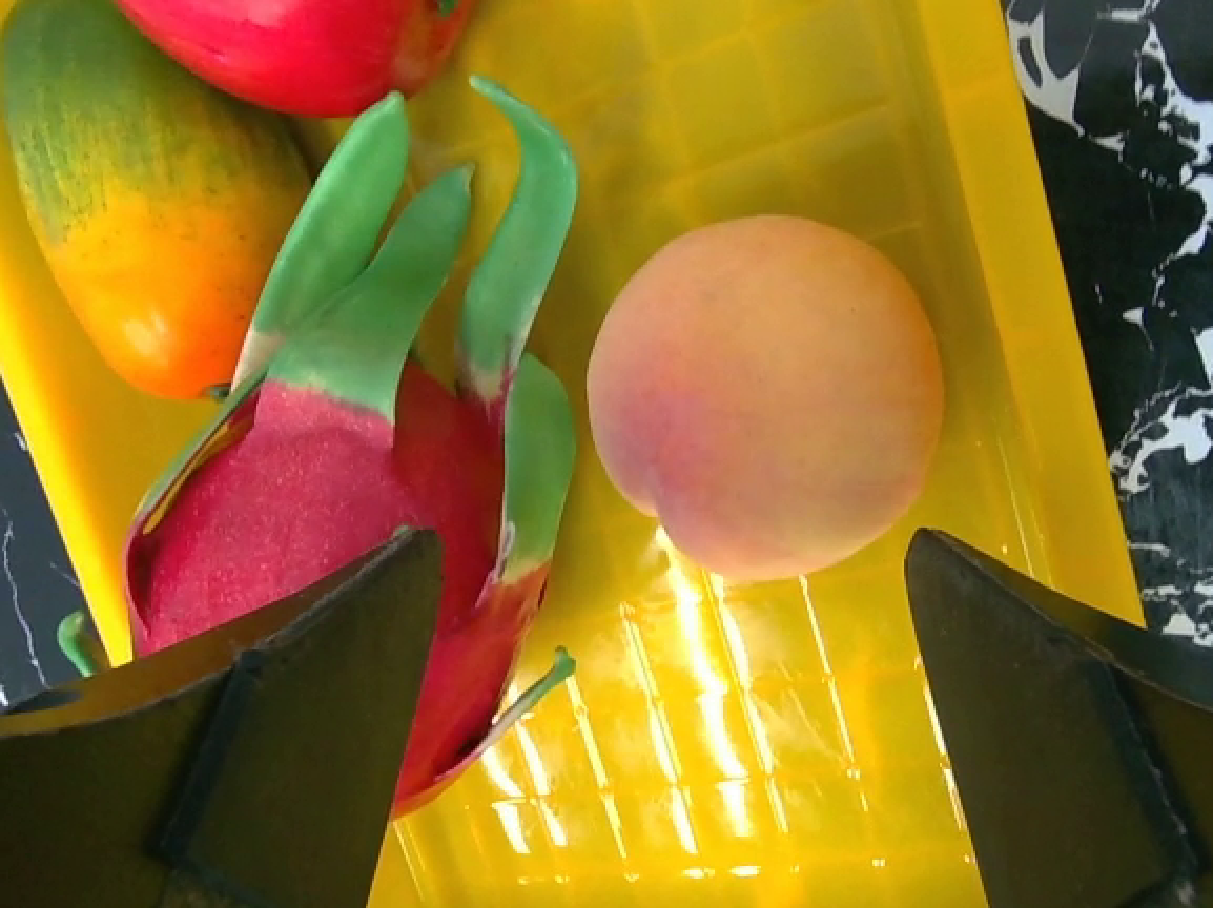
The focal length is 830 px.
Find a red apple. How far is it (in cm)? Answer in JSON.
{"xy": [295, 3], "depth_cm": 16.4}
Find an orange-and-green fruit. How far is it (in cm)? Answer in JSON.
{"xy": [148, 202], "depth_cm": 19.0}
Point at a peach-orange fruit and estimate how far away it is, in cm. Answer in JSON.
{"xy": [764, 396], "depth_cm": 14.4}
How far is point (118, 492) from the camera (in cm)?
21.7
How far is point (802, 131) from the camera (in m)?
0.196
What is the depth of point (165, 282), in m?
0.193
